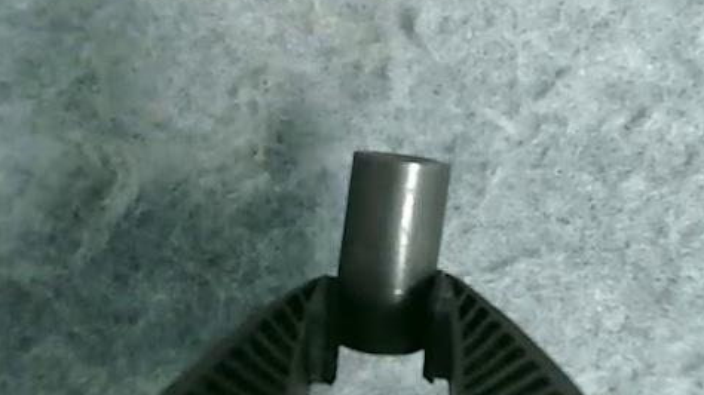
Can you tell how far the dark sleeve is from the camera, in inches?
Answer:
It's roughly 5 in from the lens.
